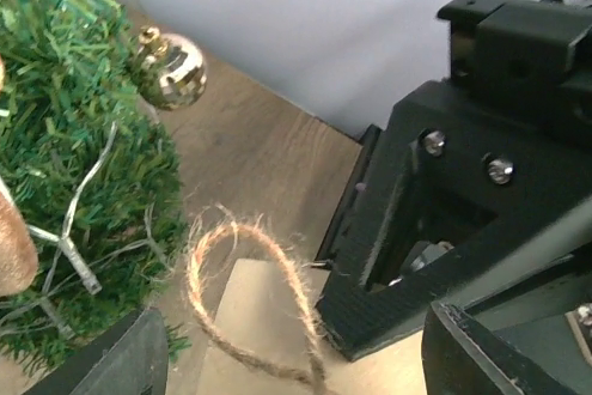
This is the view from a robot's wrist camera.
**Question:** alignment move for the gold bauble at (166, 67)?
**Answer:** Left 6.3 centimetres; up 1.7 centimetres

